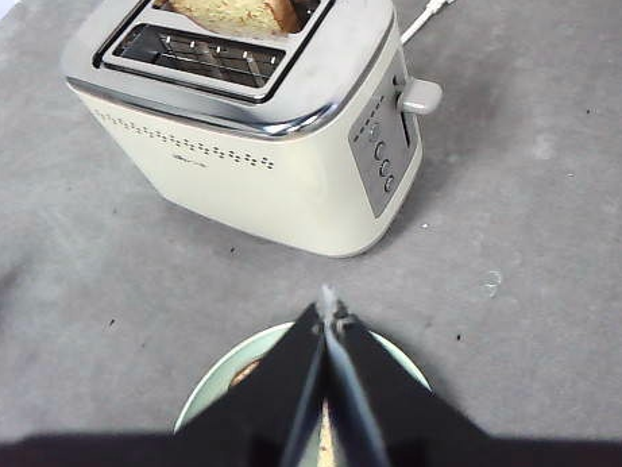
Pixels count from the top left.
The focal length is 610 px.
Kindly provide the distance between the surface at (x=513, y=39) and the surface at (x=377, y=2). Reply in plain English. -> In the real scene, the surface at (x=513, y=39) and the surface at (x=377, y=2) are separated by 24.8 cm, point to point.
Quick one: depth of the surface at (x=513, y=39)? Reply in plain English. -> The surface at (x=513, y=39) lies at roughly 60.4 cm from the camera.
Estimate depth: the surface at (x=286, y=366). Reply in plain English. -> The surface at (x=286, y=366) sits 9.9 cm from the camera.
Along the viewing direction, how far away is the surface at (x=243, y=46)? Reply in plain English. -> Along the camera's viewing axis, the surface at (x=243, y=46) is 43.2 cm out.
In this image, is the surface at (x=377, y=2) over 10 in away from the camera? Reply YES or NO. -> YES
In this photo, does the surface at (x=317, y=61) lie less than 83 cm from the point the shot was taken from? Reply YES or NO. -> YES
